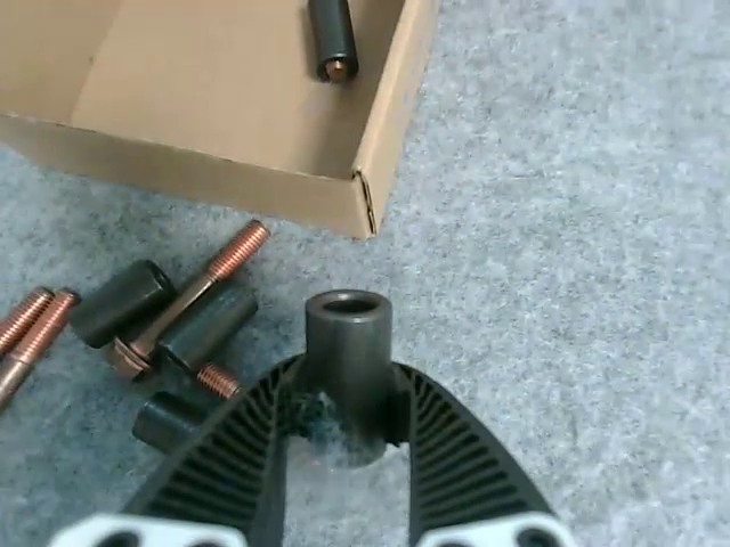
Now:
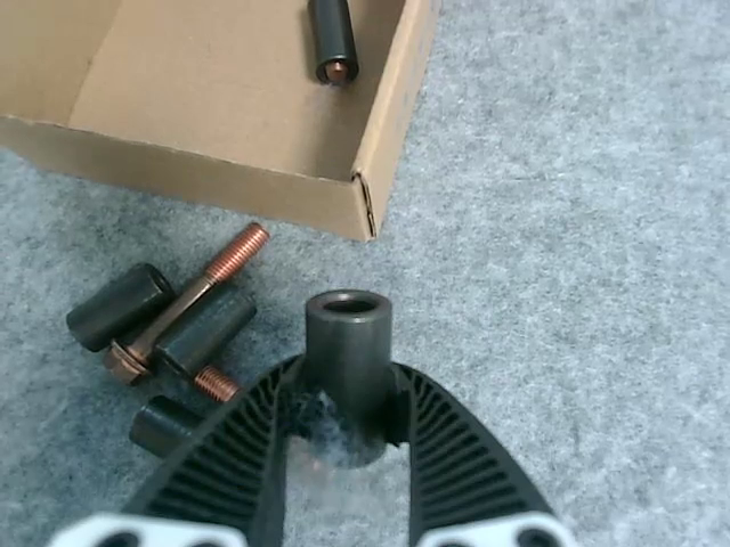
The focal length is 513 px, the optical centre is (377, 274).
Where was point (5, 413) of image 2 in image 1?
[9, 410]
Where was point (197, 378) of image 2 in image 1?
[200, 375]
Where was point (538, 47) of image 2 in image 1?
[538, 45]
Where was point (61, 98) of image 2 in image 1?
[62, 96]
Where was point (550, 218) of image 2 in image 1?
[548, 215]
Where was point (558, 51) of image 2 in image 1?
[557, 49]
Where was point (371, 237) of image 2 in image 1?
[371, 234]
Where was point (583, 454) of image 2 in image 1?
[581, 448]
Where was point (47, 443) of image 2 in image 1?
[51, 439]
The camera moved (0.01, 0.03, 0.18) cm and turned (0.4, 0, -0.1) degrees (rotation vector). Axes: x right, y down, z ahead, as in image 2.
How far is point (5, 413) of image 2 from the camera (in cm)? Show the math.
In image 1: (9, 410)
Lens distortion: small
Without the rotation = (9, 410) rotated by (-0.4, 0, 0.1) degrees = (8, 413)
Disparity in x = 8 - 5 = 3 px, too small to triangulate
Estimated depth ≈ 18.9 cm
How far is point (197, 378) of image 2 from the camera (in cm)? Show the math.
In image 1: (200, 375)
Lens distortion: small
Without the rotation = (200, 375) rotated by (-0.4, 0, 0.1) degrees = (200, 378)
Disparity in x = 200 - 197 = 3 px, too small to triangulate
Estimated depth ≈ 17.9 cm
